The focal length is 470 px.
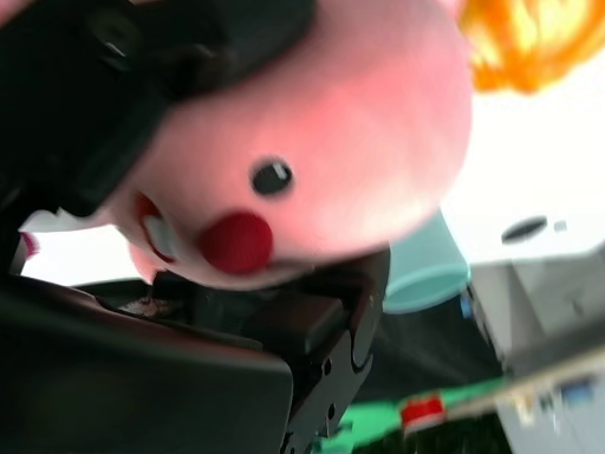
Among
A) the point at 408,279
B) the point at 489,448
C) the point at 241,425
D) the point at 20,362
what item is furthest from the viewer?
the point at 489,448

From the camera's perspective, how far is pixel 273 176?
0.301ft

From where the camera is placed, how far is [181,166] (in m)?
0.087

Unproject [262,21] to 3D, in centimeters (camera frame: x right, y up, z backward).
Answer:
(-0.7, 3.5, -8.0)

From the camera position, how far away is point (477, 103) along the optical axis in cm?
33.8

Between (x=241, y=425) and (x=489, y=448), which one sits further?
(x=489, y=448)

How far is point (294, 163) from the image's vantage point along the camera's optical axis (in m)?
0.091

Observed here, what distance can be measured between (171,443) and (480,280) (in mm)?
2192

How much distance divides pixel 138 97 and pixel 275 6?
0.031 metres

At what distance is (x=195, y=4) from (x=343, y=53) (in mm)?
31

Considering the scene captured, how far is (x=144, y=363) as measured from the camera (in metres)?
0.060

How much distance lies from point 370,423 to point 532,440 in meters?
1.633

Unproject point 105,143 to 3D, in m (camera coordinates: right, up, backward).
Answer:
(-0.027, 0.011, -0.063)

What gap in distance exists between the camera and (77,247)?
38.0 cm

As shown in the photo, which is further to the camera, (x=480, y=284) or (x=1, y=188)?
(x=480, y=284)

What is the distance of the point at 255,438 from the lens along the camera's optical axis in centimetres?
7.6

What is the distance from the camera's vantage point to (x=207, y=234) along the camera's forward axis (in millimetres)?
95

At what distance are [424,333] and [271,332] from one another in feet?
2.941

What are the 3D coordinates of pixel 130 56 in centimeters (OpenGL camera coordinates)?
(-2.4, 2.4, -6.6)

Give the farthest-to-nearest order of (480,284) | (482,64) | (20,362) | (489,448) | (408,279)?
1. (489,448)
2. (480,284)
3. (408,279)
4. (482,64)
5. (20,362)

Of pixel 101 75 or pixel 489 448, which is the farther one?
pixel 489 448

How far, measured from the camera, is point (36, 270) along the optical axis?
0.394 m

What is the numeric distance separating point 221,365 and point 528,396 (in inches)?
100.10
